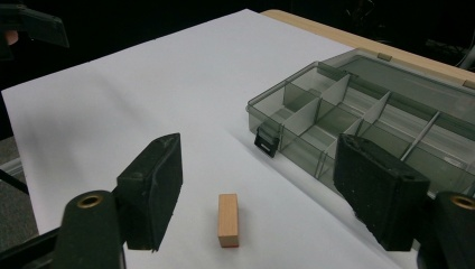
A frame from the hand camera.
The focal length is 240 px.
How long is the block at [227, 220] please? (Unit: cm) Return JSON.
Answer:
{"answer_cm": 4.0}
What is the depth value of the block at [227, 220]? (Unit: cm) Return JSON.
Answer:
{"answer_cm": 18.6}
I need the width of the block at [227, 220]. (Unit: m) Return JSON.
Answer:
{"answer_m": 0.015}
